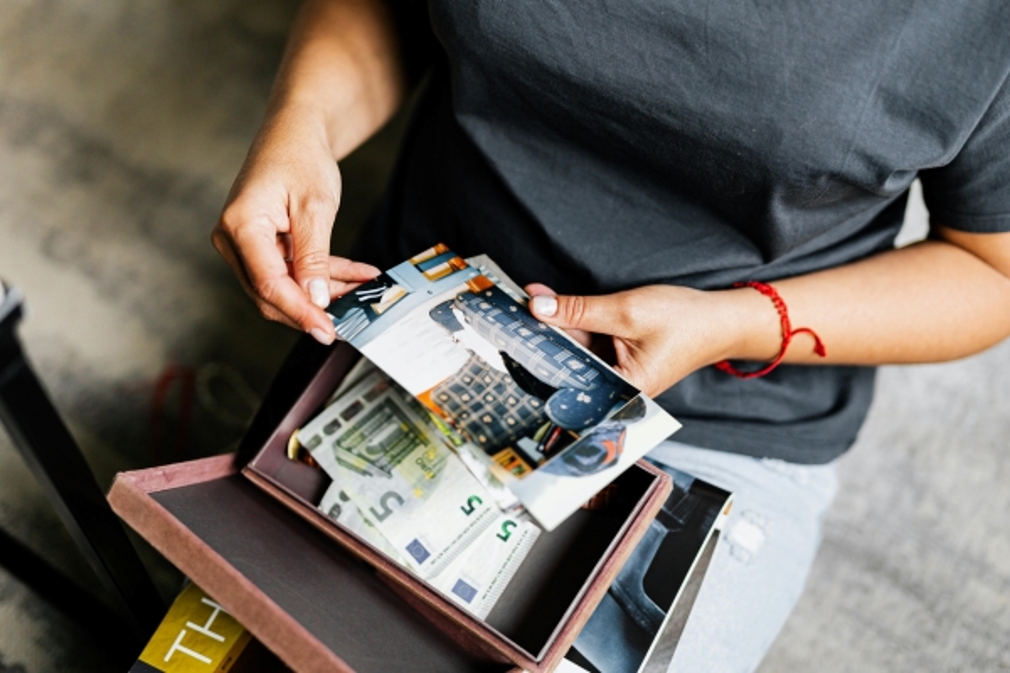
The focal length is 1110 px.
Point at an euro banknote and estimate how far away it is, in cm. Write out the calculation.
Location: (399, 475)
Opposite edges: (337, 401), (463, 549)
Apparent span = sqrt((463 - 337)^2 + (549 - 401)^2) = 194 px
True span: about 10.4 cm
Distance from the camera = focal length * true span / apparent span = 1110 * 10.4 / 194 = 59.5 cm
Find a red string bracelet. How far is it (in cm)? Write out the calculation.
Location: (785, 333)
Opposite edges: (754, 377), (785, 303)
Apparent span = sqrt((785 - 754)^2 + (377 - 303)^2) = 80 px
True span: about 4.4 cm
Distance from the camera = focal length * true span / apparent span = 1110 * 4.4 / 80 = 61.0 cm
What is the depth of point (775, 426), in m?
0.655
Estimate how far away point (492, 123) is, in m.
0.619
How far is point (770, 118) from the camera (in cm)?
53.7
